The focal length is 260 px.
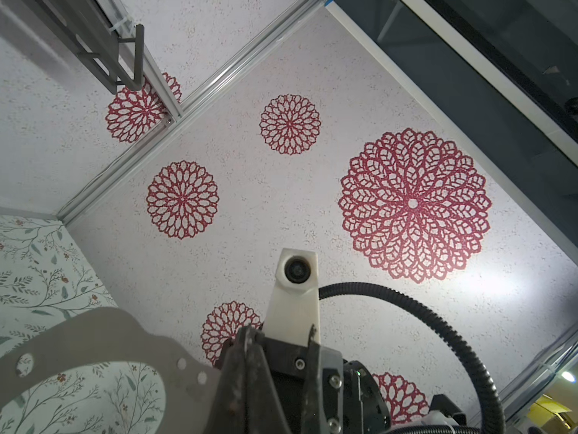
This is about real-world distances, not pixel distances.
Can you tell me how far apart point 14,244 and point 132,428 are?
1.266 ft

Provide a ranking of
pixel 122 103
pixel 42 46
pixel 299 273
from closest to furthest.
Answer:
pixel 299 273 → pixel 42 46 → pixel 122 103

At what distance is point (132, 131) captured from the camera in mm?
611

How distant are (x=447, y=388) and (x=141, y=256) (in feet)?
2.761

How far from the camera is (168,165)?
2.255ft

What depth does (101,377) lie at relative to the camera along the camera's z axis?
1.352 feet

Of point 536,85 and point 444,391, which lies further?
point 536,85

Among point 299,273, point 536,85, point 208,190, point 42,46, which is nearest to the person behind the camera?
point 299,273

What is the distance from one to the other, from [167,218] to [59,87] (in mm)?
366

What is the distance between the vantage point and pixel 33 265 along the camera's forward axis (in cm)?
42.0

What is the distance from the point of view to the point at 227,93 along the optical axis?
28.49 inches

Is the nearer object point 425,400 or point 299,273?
point 299,273

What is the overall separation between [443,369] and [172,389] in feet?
2.633

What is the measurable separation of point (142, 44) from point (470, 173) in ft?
2.679

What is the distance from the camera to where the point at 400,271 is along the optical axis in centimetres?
72.6

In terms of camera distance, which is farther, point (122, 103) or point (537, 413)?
point (537, 413)

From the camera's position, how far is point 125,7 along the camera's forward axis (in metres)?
0.382

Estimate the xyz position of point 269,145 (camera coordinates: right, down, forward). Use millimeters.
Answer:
(-61, -189, 723)

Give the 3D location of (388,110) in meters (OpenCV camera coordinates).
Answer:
(0.265, -0.274, 0.762)

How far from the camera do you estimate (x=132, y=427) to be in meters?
0.411

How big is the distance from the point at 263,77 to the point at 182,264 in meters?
0.550

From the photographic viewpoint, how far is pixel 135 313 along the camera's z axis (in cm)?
64.2

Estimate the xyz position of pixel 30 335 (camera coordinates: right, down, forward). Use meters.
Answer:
(-0.404, 0.175, 0.339)
